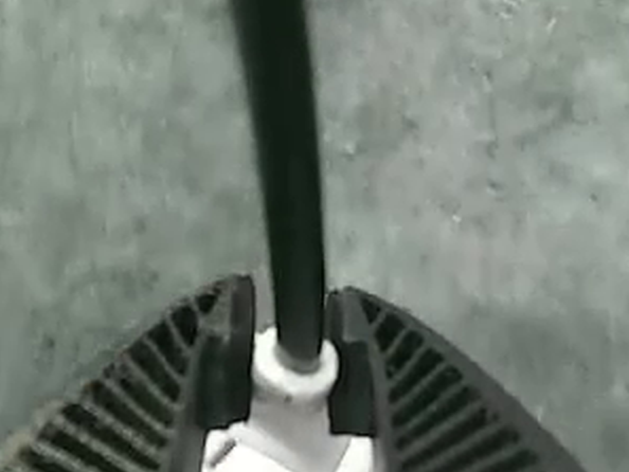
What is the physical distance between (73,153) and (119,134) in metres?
0.01

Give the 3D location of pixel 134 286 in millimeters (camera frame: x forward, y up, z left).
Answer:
(199, -10, 37)

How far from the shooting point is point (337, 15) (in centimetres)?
20.6

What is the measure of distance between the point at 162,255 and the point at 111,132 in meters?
0.03

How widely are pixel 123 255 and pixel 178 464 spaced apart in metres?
0.10

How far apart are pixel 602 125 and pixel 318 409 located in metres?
0.10

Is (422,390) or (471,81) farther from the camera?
(471,81)

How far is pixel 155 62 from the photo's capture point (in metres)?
0.21

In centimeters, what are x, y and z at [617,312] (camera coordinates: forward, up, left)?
(18.5, -1.5, -5.9)

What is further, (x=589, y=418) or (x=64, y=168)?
(x=64, y=168)

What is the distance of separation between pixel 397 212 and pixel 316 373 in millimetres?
77

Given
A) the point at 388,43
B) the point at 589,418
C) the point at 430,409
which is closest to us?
the point at 430,409

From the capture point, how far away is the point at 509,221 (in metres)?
0.19

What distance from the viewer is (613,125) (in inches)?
7.57

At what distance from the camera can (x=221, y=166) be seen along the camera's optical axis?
0.20m

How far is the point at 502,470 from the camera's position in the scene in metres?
0.10

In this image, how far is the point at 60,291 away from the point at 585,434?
0.355 feet

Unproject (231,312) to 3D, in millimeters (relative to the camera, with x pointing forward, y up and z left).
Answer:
(122, -10, 10)

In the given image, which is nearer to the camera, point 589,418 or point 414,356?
point 414,356

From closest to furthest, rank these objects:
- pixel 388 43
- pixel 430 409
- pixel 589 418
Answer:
pixel 430 409 < pixel 589 418 < pixel 388 43

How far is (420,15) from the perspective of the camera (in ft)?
0.67

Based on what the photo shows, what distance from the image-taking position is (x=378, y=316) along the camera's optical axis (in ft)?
0.41

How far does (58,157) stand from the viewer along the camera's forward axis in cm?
20.8
